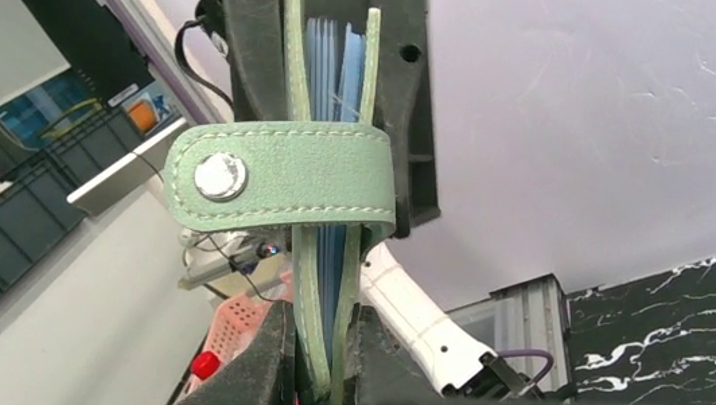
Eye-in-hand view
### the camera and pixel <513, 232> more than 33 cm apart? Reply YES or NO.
YES

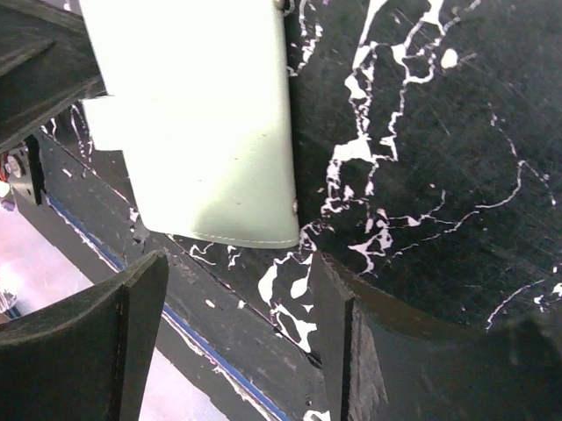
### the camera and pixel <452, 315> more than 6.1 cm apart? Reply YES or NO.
YES

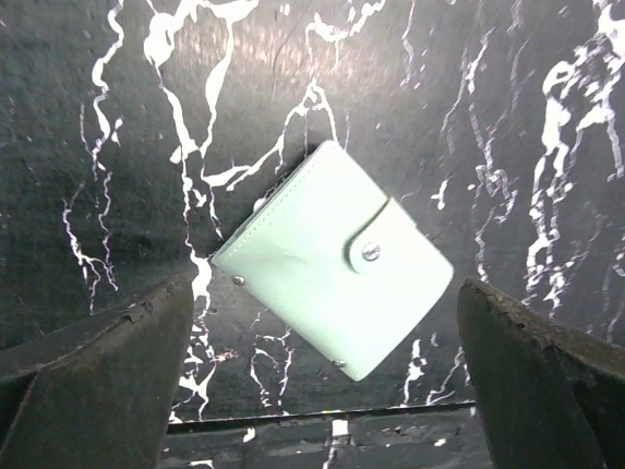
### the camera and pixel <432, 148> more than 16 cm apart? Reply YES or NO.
YES

